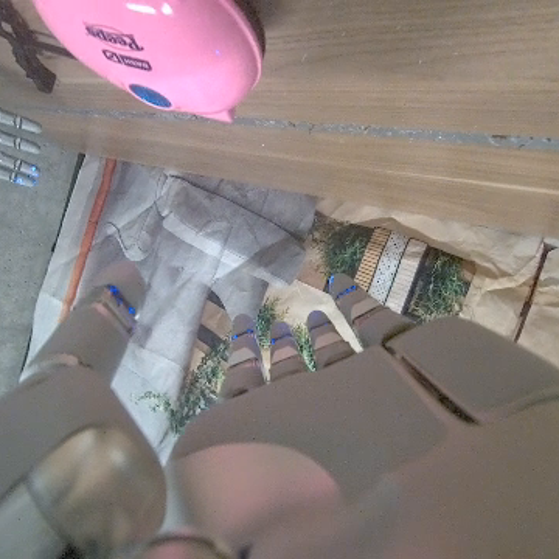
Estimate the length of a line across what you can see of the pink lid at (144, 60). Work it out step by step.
Actual size ~ 9.5 cm
Endpoints: (79, 60), (261, 60)
Size in pixels = 261 - 79 = 182 px
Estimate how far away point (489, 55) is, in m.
0.200
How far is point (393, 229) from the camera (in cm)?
57.5
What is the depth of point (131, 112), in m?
0.504
